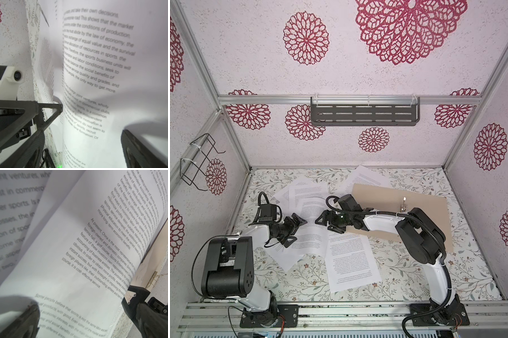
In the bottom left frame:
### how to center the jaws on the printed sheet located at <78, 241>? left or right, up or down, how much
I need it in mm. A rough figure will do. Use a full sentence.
Aligning the claw with the printed sheet located at <78, 241> in the gripper's frame takes 10 millimeters left and 52 millimeters up.

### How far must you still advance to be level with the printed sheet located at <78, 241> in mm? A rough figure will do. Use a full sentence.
The approach-axis offset between the TCP and the printed sheet located at <78, 241> is 27 millimeters.

